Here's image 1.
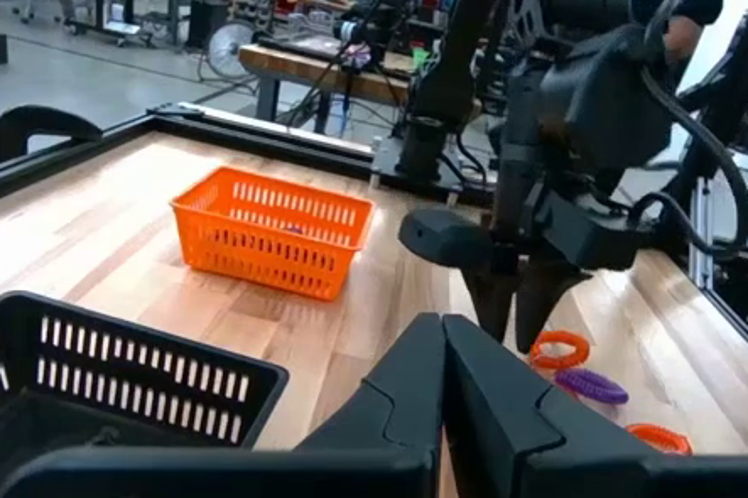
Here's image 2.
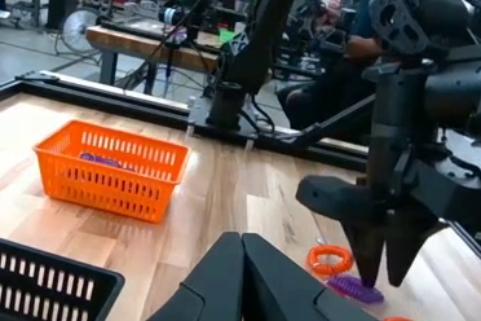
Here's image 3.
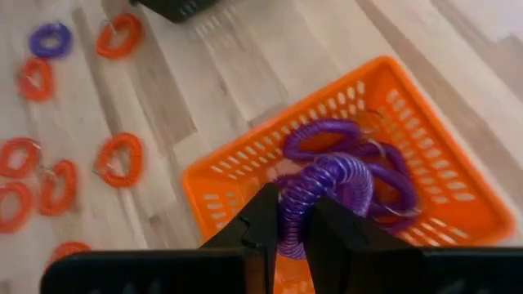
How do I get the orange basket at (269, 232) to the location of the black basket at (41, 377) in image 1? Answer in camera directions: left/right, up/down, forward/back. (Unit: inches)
left by 3.7, down by 3.2, back by 4.9
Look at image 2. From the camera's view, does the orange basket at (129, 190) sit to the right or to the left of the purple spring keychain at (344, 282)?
left
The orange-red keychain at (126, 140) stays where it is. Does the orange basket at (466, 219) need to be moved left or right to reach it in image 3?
left
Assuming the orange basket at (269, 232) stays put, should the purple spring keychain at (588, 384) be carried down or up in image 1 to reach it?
up
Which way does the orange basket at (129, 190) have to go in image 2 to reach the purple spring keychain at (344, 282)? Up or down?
down
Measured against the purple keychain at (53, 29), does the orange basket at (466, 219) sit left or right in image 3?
right
